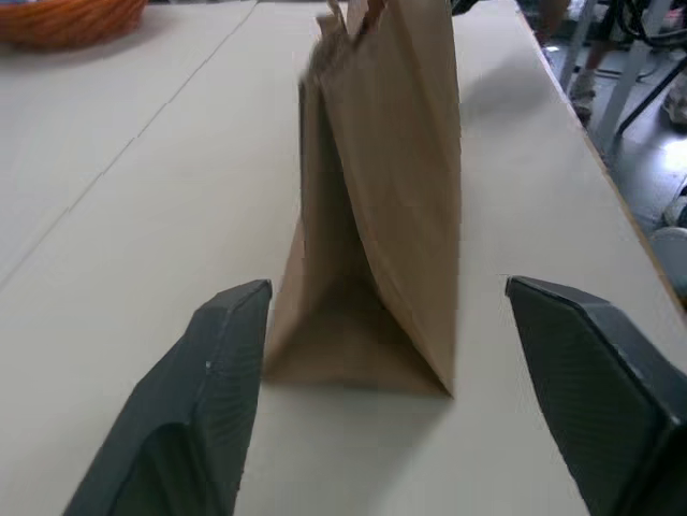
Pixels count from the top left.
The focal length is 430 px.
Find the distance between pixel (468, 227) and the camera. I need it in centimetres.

28.3

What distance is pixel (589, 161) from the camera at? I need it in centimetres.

34.0

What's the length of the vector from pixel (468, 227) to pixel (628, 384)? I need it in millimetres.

229

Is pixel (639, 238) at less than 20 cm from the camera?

no

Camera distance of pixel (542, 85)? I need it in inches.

17.4

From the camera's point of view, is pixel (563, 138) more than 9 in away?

yes

